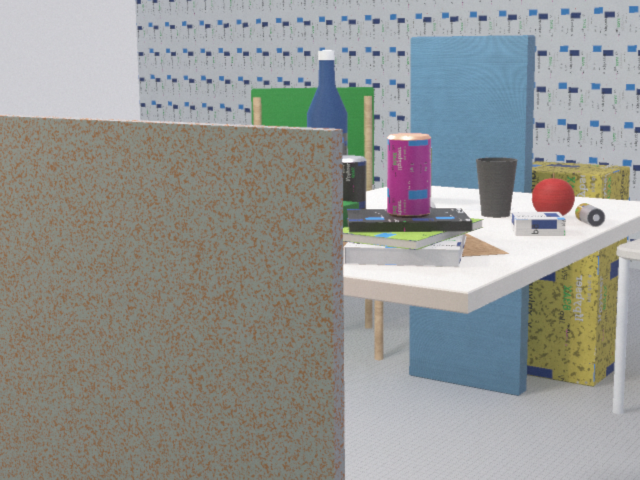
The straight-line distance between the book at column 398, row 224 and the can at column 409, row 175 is 0.08 m.
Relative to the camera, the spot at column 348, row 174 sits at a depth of 1.77 m.
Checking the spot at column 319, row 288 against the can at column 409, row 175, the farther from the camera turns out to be the can at column 409, row 175.
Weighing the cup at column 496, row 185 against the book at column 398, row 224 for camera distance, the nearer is the book.
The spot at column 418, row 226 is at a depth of 1.55 m.
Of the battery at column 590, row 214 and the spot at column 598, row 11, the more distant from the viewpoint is the spot at column 598, row 11.
